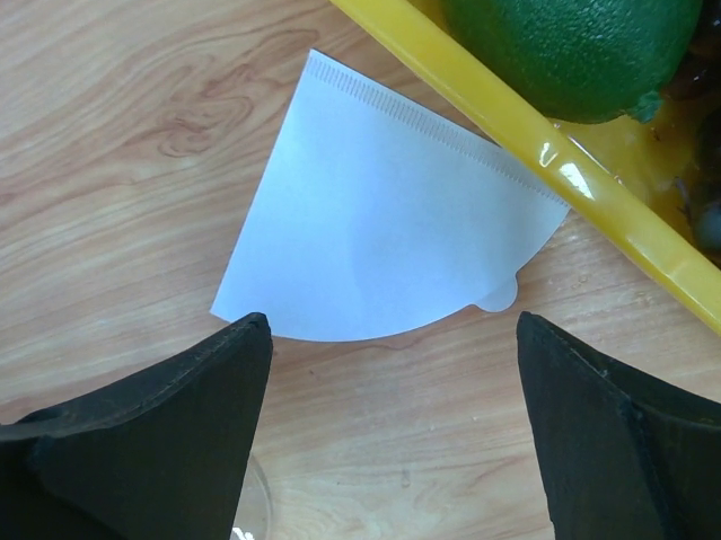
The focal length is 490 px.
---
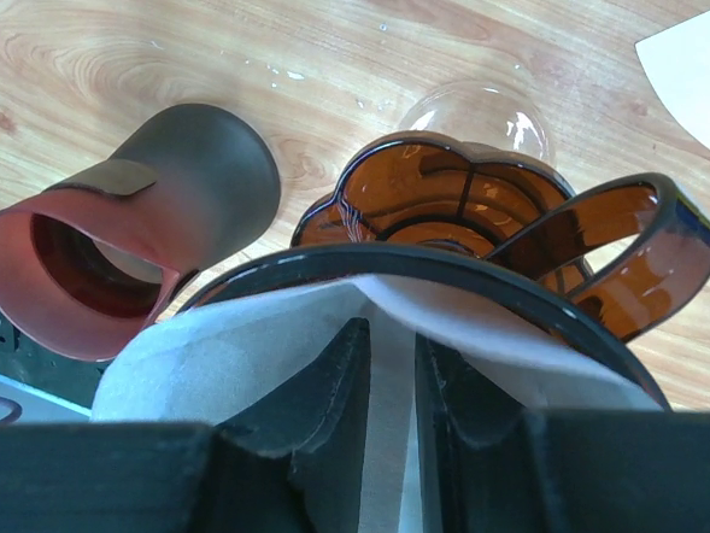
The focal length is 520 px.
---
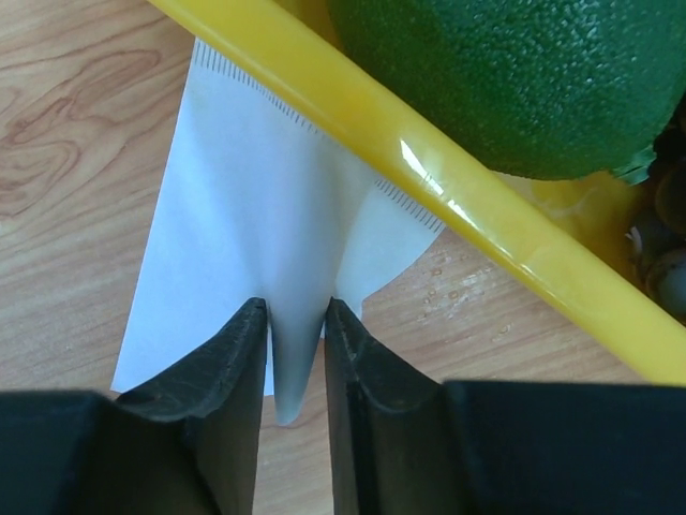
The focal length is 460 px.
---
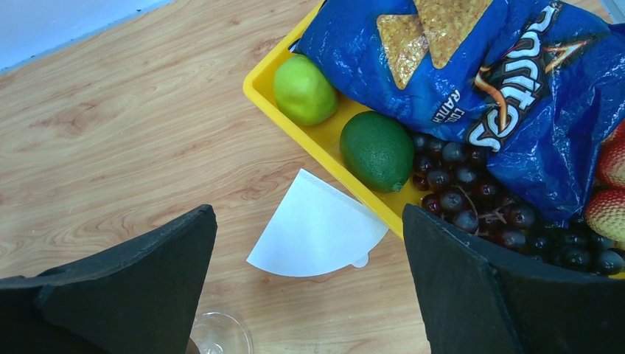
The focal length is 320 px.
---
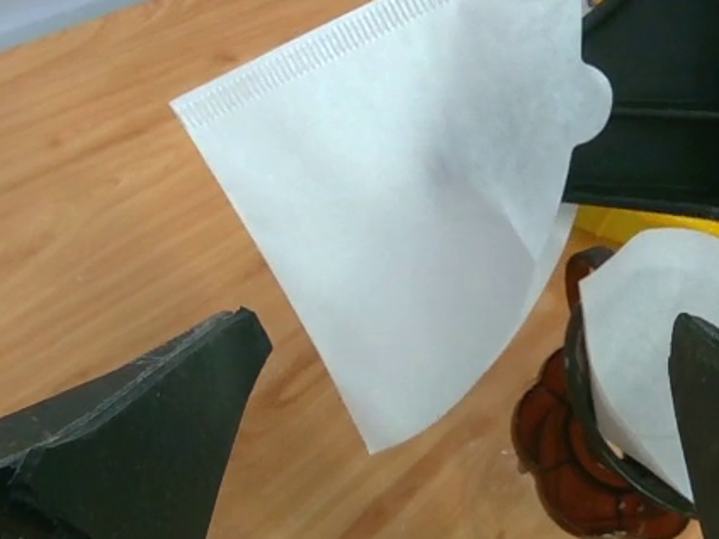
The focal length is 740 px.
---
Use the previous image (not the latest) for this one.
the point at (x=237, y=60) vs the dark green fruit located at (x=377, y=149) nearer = the dark green fruit located at (x=377, y=149)
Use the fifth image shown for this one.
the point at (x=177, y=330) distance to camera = 48.1 cm
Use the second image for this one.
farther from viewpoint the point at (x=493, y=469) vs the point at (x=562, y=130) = the point at (x=562, y=130)
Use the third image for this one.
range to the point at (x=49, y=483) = 2.9 cm
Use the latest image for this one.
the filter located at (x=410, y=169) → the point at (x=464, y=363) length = 5.6 cm
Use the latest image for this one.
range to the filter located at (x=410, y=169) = 19.7 cm
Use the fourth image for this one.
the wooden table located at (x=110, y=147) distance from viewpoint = 44.3 cm
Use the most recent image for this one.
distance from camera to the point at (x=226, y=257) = 51.4 cm
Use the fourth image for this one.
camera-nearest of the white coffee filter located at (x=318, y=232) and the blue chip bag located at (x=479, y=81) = the blue chip bag
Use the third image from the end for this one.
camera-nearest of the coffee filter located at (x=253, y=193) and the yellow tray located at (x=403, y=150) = the yellow tray
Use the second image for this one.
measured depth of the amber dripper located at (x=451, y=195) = 13.7 cm
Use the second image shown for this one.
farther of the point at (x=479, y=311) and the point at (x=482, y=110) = the point at (x=482, y=110)
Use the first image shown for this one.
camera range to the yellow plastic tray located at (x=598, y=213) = 11.7 cm
